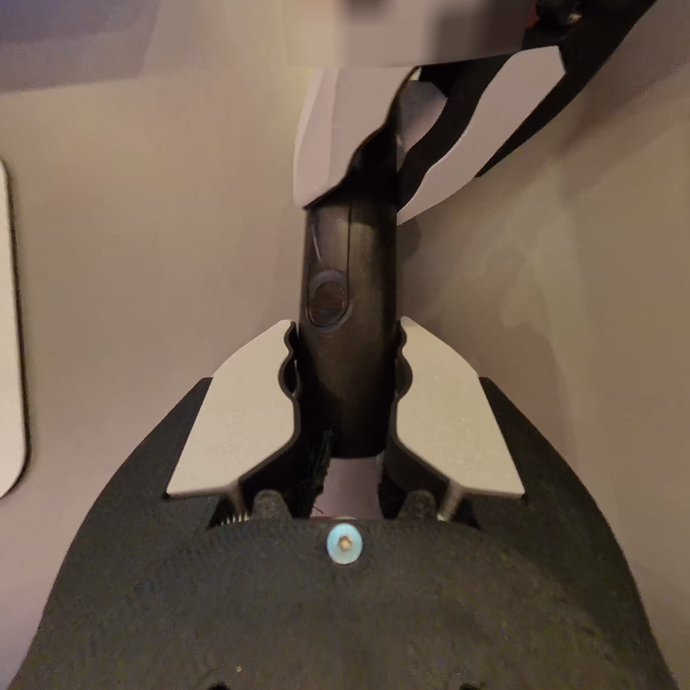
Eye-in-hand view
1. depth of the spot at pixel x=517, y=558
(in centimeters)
4.7 centimeters.
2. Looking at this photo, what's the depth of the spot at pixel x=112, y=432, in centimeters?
17.3 centimeters.
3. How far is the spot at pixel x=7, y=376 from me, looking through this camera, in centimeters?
17.1 centimeters.
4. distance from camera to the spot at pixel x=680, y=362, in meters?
0.177 meters.
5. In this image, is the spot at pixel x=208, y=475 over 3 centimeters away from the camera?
Yes.
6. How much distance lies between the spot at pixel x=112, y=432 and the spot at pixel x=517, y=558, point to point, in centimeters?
20.9 centimeters.
